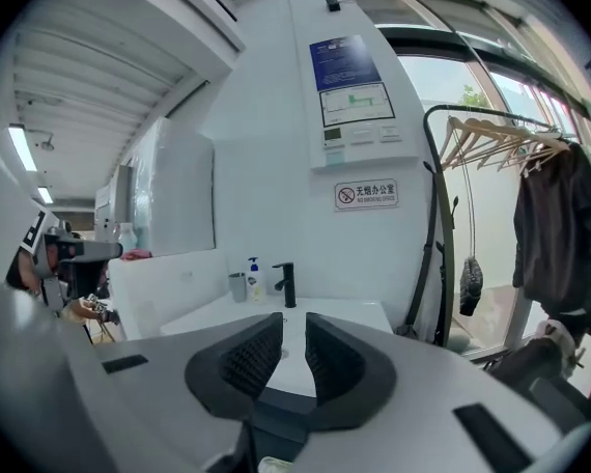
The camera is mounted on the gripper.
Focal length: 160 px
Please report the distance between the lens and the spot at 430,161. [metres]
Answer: Its depth is about 0.433 metres.
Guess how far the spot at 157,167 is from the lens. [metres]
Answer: Roughly 0.521 metres from the viewpoint.
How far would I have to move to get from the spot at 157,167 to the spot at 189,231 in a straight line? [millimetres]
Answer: Roughly 342 millimetres.
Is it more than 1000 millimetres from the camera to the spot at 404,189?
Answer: no
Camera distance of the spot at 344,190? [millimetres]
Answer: Roughly 602 millimetres from the viewpoint.
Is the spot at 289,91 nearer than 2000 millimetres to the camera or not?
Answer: yes
